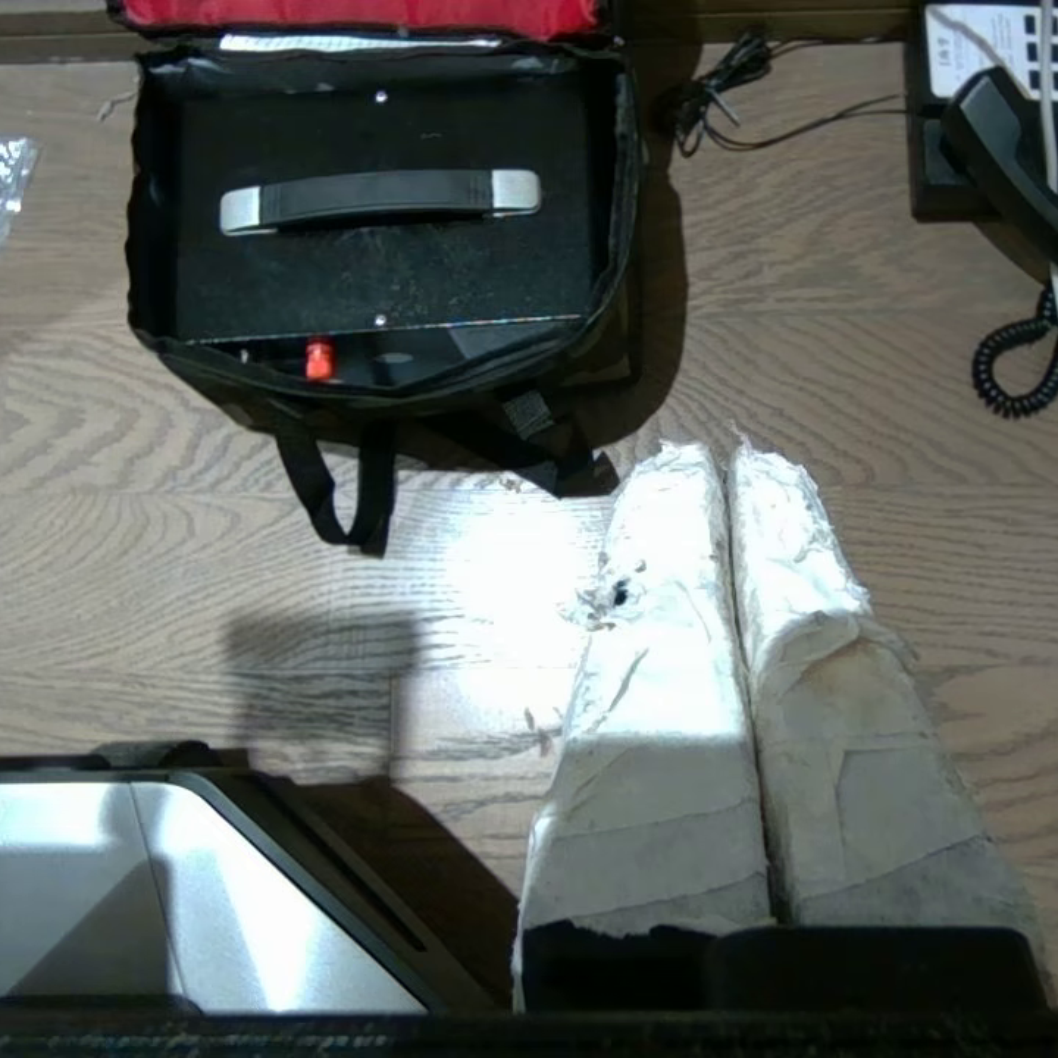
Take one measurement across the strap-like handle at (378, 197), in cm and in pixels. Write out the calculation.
True size: about 20.0 cm
Opposite edges: (220, 209), (539, 185)
Size in pixels = sqrt((539 - 220)^2 + (209 - 185)^2) = 320 px
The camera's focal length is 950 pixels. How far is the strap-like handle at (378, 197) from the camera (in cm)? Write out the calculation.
Distance from the camera = focal length * true size / size in pixels = 950 * 20.0 / 320 = 59.4 cm
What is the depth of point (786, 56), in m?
0.763
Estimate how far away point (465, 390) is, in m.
0.572
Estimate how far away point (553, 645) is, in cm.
69.1
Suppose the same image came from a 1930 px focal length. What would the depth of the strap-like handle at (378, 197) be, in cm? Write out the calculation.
Distance from the camera = focal length * true size / size in pixels = 1930 * 20.0 / 320 = 120.6 cm
